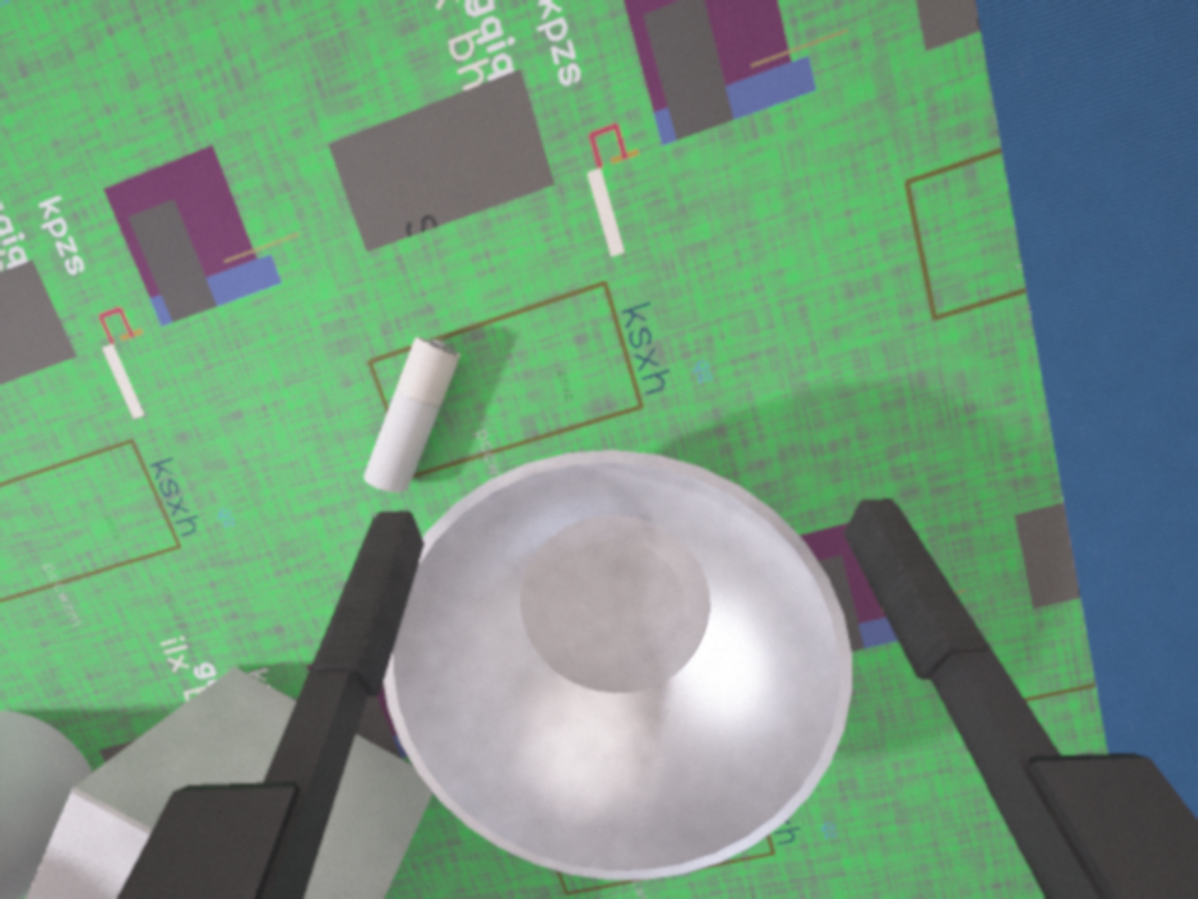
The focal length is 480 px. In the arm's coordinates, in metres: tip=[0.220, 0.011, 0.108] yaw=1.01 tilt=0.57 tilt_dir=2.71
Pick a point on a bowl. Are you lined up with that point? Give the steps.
Bowl: pixel (618, 665)
Spot straight below the gripper: (634, 484)
Gap right in the image ≈ -0.007 m
Gap up in the image ≈ -0.069 m
Image right, in the arm's axes = (cos(yaw), sin(yaw)) = (cos(1.01), sin(1.01)) = (0.532, 0.847)
Image up, in the arm's axes = (-sin(yaw), cos(yaw)) = (-0.847, 0.532)
Move = gap right × image right + gap up × image up = -0.007 × (0.532, 0.847) + (-0.069) × (-0.847, 0.532) = (0.055, -0.043) m
Goal = tip + move = (0.220, 0.011) + (0.055, -0.043) = (0.275, -0.032) m
Distance to move = √(0.055² + (-0.043)²) = 0.070 m
Lined up (within 0.02 m)? 0.070 ≥ 0.02, so no
